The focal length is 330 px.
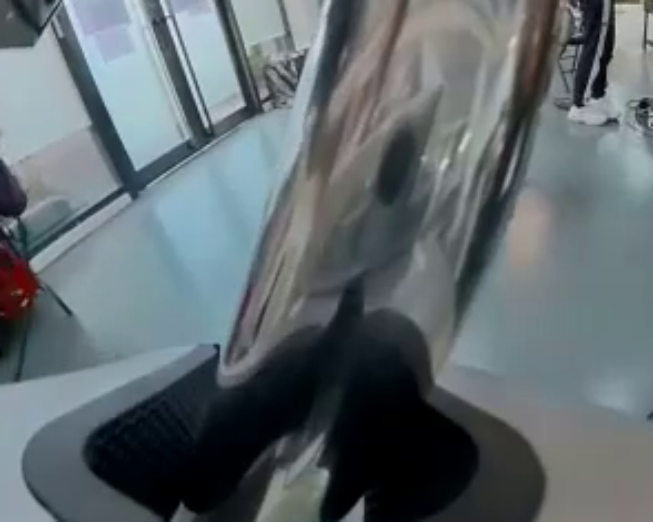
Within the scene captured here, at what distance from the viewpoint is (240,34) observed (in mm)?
2697

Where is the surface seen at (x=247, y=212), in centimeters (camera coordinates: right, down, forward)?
(-43.5, -26.3, 181.3)

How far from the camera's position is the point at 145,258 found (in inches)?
65.14

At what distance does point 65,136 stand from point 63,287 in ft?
3.28

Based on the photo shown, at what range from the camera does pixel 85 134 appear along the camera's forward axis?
1.82m

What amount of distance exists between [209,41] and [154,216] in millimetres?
1758

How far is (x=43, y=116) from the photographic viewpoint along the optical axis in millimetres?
1531

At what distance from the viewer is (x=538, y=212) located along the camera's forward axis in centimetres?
134.2

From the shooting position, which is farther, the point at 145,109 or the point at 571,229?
the point at 145,109

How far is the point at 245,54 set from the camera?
2816 millimetres

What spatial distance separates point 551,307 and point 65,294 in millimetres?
2154

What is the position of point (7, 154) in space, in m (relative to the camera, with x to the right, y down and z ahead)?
(-1.895, -0.538, 1.420)

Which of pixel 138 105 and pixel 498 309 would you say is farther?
pixel 138 105

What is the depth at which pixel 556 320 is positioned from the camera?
0.98 metres

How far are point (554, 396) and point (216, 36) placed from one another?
10.952ft

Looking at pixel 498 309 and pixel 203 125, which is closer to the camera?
pixel 498 309

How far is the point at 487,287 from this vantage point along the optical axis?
44.99 inches
